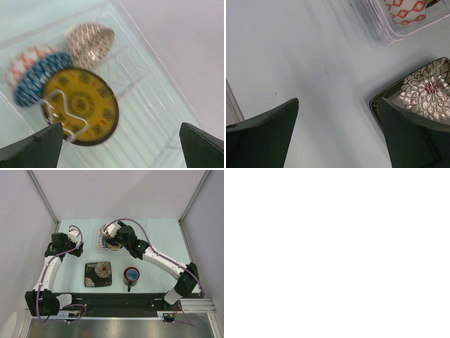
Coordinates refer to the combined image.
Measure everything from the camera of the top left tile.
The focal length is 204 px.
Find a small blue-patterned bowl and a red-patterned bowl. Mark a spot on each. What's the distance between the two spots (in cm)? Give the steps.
Small blue-patterned bowl: pixel (37, 80), depth ≈ 30.0 cm
Red-patterned bowl: pixel (22, 60), depth ≈ 27.9 cm
Difference across the image ≈ 2.8 cm
Depth difference = 30.0 - 27.9 = 2.1 cm
Distance = √(difference across the image² + depth difference²) = √(2.8² + 2.1²) = 3.5 cm
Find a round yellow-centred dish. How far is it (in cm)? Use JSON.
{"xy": [81, 107], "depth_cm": 34.3}
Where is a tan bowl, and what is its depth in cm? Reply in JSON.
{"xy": [90, 41], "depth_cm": 36.2}
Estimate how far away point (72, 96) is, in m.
0.335
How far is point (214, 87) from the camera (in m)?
0.533
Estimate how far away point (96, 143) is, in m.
0.349
